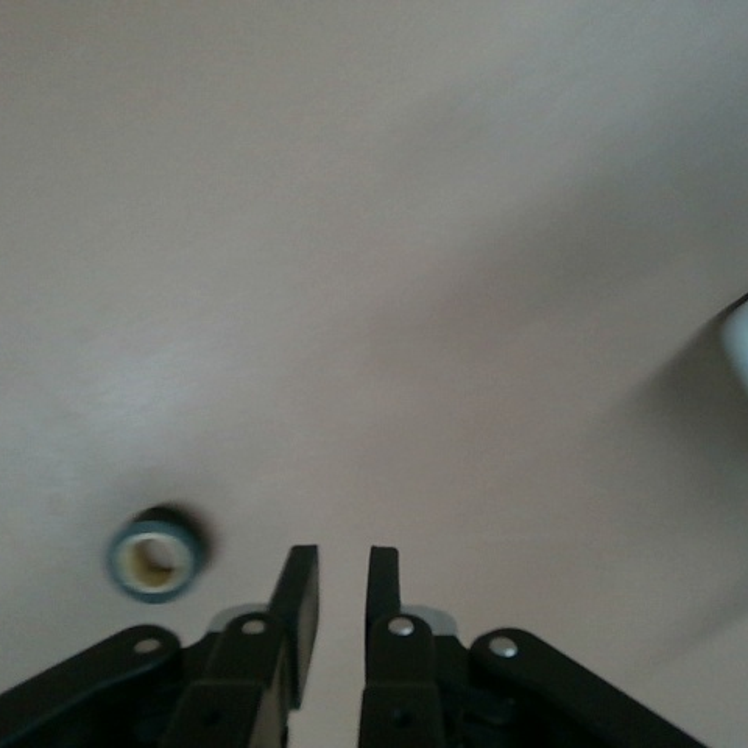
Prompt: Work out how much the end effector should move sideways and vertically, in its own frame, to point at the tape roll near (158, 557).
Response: 11.9 centimetres left; 5.6 centimetres down.

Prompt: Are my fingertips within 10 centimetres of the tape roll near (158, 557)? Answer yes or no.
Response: No.

